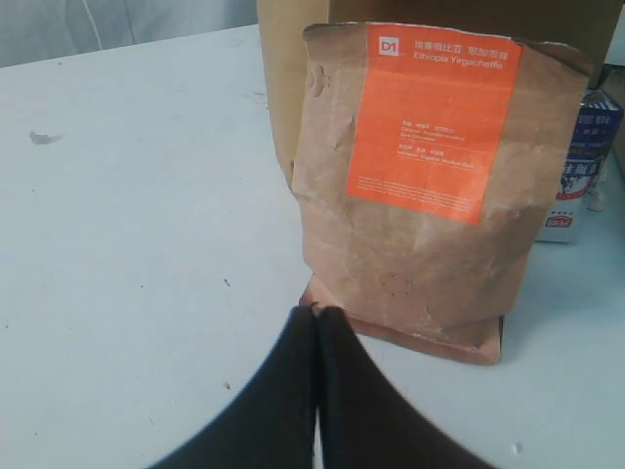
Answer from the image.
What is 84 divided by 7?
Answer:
12
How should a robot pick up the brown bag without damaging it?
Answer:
Grip it gently, without crushing or tearing it.
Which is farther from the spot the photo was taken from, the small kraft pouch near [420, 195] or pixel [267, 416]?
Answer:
the small kraft pouch near [420, 195]
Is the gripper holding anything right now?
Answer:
No, it doesn't appear to be holding anything.
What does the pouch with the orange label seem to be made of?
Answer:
It seems to be made of brown kraft paper.
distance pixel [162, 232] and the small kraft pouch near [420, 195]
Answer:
approximately 213mm
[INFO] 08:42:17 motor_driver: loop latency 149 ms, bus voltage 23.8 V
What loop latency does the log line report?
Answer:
149 ms
